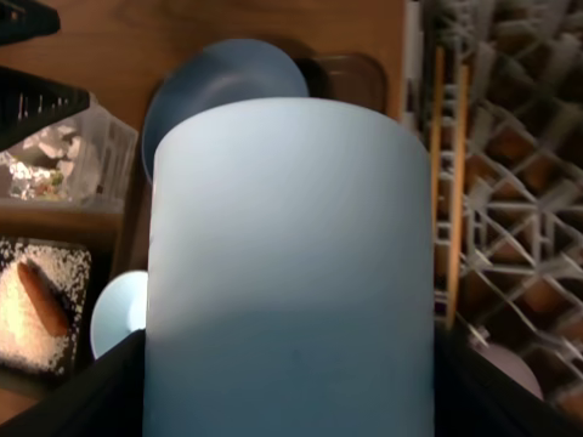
Work out how far the point at x=203, y=346 is from the camera's viewpoint. A rough figure will do. Tell me briefly. -> 7 centimetres or so.
Work out how far the point at x=321, y=40 is from the camera's viewpoint. A rough figure will do. Tell me briefly. -> 45 centimetres or so.
Work out how far the point at x=374, y=153 is from the camera's viewpoint. A rough figure will do. Tell me briefly. -> 8 centimetres or so.
Work out how far the point at x=494, y=285 is from the camera's viewpoint. A rough figure will do. Tell me briefly. -> 34 centimetres or so.
Work out how far the point at x=519, y=176 is from the camera's viewpoint. A rough figure will do. Tell me briefly. -> 35 centimetres or so.
